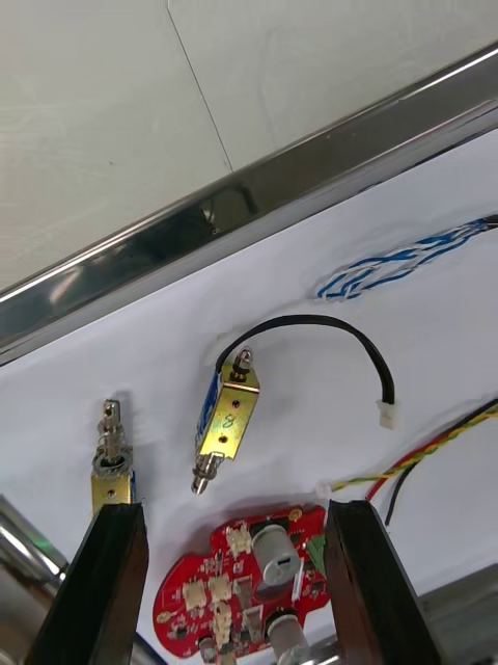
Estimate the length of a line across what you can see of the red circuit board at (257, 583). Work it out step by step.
Actual span ~ 7.5 cm
Edges: (154, 606), (316, 571)
Span in the image = sqrt((316 - 154)**2 + (606 - 571)**2) = 166 px
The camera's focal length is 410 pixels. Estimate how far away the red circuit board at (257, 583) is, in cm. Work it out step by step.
Depth = focal length * actual span / span in the image = 410 * 7.5 / 166 = 18.5 cm
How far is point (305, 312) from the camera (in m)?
0.14
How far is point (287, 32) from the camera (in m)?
0.11
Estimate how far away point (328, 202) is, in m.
0.13
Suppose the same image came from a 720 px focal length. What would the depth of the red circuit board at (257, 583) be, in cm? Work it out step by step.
Depth = focal length * actual span / span in the image = 720 * 7.5 / 166 = 32.5 cm
